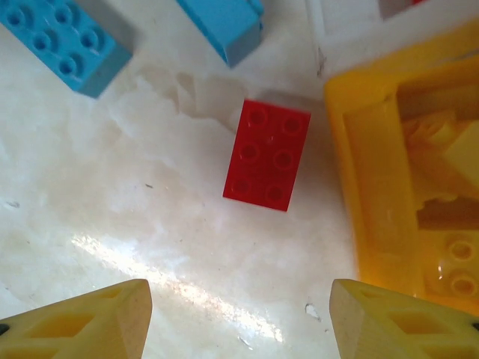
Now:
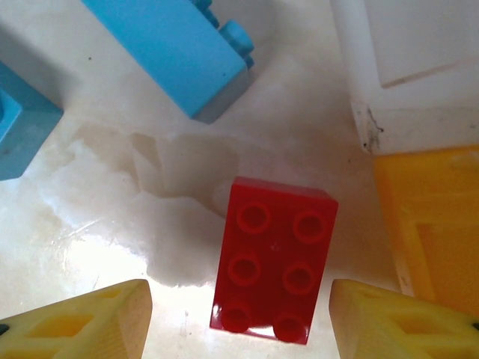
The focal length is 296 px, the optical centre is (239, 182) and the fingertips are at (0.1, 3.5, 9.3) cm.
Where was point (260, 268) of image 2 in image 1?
[259, 152]
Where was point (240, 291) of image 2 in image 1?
[245, 167]
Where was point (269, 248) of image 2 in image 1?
[266, 142]
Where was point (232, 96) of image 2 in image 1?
[248, 45]
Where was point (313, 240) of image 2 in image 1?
[293, 134]
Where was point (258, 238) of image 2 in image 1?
[259, 132]
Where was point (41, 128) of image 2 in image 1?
[119, 62]
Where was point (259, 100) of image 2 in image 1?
[264, 55]
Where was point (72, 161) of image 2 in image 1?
[134, 90]
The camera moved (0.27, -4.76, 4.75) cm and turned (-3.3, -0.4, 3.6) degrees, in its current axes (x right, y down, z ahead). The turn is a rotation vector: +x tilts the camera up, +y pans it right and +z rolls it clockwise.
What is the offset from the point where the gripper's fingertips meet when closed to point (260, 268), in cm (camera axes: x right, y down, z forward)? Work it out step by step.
Match in image 1: (259, 152)
Lens distortion: small
Without the rotation = (259, 152) rotated by (3.3, 0.4, -3.6) degrees = (259, 133)
Parallax in y = 133 - 268 = -135 px
Pixels from centre = 133 - 182 = -49 px
Depth = (focal length * move down - pixels from centre * move ahead) / parallax = (296 * (-4.76) - (-49) * 4.75) / (-135) = (-1408.96 - (-232.75)) / (-135) = -1176.21 / (-135) = 8.7 cm
Right of the camera = (x - centre x) * depth / focal length = (260 - 239) * 8.7 / 296 = 0.6 cm
Down from the camera = (y - centre y) * depth / focal length = (268 - 182) * 8.7 / 296 = 2.5 cm
From the fingertips = (right, down, depth) - fingertips = (0.6, 2.5, 8.7) - (0.1, 3.5, 9.3) = (0.5, -1.0, -0.6) cm
Between the fingers? maybe
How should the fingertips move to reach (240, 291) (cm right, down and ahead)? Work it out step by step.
Match in image 1: (245, 167)
Lens distortion: small
Without the rotation = (245, 167) rotated by (3.3, 0.4, -3.6) degrees = (246, 149)
Parallax in y = 149 - 291 = -142 px
Pixels from centre = 149 - 182 = -33 px
Depth = (focal length * move down - pixels from centre * move ahead) / parallax = (296 * (-4.76) - (-33) * 4.75) / (-142) = (-1408.96 - (-156.75)) / (-142) = -1252.21 / (-142) = 8.8 cm
Right of the camera = (x - centre x) * depth / focal length = (240 - 239) * 8.8 / 296 = 0.0 cm
Down from the camera = (y - centre y) * depth / focal length = (291 - 182) * 8.8 / 296 = 3.2 cm
From the fingertips = (right, down, depth) - fingertips = (0.0, 3.2, 8.8) - (0.1, 3.5, 9.3) = (-0.1, -0.3, -0.5) cm
Between the fingers? yes
